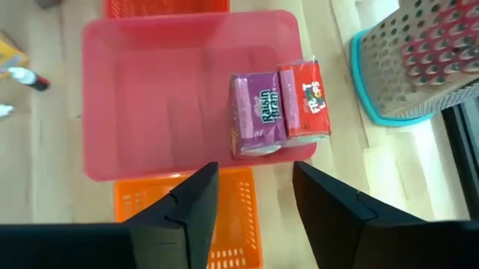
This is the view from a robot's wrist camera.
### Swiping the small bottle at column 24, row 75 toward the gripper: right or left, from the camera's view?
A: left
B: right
B

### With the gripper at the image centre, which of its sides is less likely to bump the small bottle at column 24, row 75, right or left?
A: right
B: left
A

